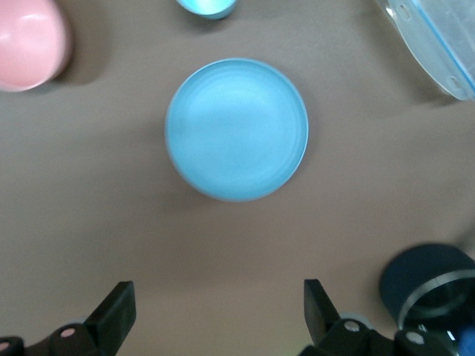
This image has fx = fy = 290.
Does a forward move of 4 inches take the gripper's fingertips past the pink bowl @ (35, 33)? No
Imagine someone sliding the blue plate @ (236, 129) over to the pink bowl @ (35, 33). Right or left, in the image? Left
The pink bowl @ (35, 33) doesn't move. Which direction in the frame, up or down, does the blue plate @ (236, 129) have to travel to reach it? Up
Suppose the gripper extends 5 inches forward. Do the fingertips end up beyond the point level with the blue plate @ (236, 129)? No
